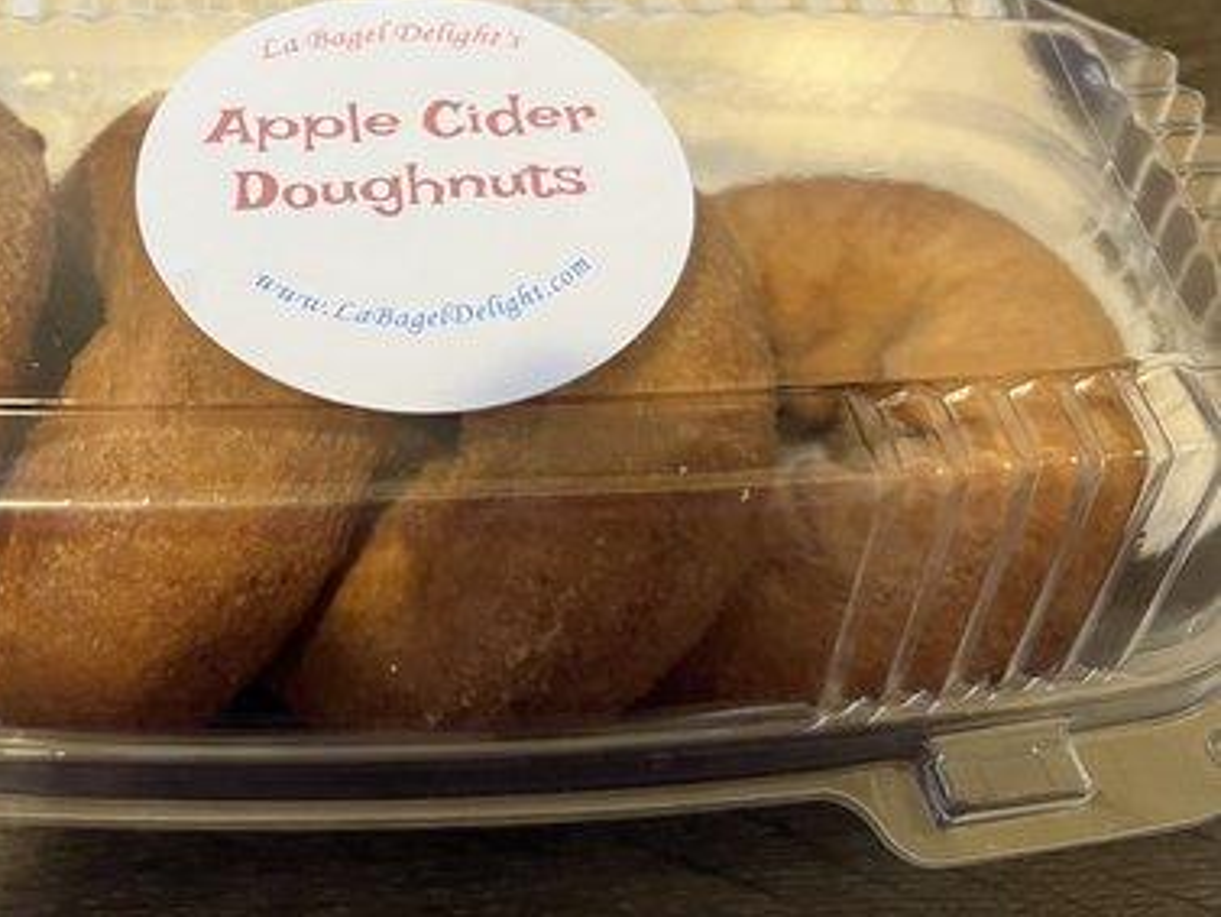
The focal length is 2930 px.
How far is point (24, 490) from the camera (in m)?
0.325
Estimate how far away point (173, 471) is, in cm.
32.5
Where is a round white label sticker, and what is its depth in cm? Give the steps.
Position in the image: (416, 205)
Edges: (137, 179), (688, 225)
Size in pixels = sqrt((688 - 137)**2 + (225 - 179)**2) = 553 px
Actual size ~ 6.6 cm
Distance from the camera = focal length * actual size / size in pixels = 2930 * 6.6 / 553 = 35.0 cm
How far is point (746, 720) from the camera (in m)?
0.342
